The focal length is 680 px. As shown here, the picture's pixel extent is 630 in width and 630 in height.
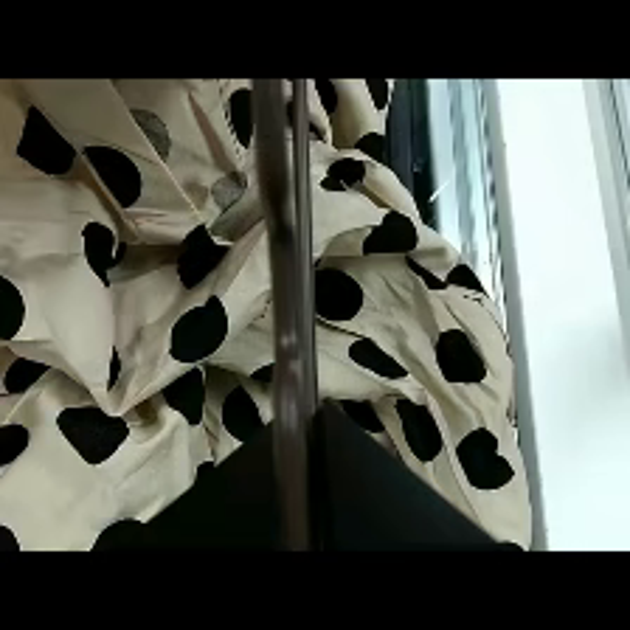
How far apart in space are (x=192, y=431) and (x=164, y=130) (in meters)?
0.117

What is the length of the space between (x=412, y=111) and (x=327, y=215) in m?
0.171

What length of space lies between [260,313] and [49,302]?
76mm

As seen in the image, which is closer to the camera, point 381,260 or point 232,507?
point 232,507

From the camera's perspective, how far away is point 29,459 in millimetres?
248

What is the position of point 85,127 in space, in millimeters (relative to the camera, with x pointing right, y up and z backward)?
(-76, 72, -248)

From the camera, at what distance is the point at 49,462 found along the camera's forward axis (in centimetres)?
24.6

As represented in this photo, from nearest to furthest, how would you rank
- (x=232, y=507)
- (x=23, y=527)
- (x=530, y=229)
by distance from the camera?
(x=232, y=507) → (x=23, y=527) → (x=530, y=229)

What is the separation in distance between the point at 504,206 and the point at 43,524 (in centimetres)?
28.3

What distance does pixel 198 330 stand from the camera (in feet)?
0.781

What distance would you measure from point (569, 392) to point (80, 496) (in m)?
0.237

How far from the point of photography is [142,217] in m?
0.260

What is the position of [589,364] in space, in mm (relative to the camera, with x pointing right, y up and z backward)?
(151, -20, -346)

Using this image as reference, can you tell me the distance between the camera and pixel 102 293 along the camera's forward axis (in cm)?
25.4

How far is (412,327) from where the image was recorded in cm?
28.9

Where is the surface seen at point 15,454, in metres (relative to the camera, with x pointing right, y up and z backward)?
(-0.103, -0.048, -0.249)

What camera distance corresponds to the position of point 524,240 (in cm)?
36.7

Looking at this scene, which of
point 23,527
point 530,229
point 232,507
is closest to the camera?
point 232,507

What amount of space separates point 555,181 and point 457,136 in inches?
2.40

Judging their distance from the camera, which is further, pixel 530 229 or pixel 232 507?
pixel 530 229

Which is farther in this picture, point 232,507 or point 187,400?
point 187,400

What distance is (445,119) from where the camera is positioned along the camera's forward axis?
39.1cm

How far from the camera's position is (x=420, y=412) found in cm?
27.3
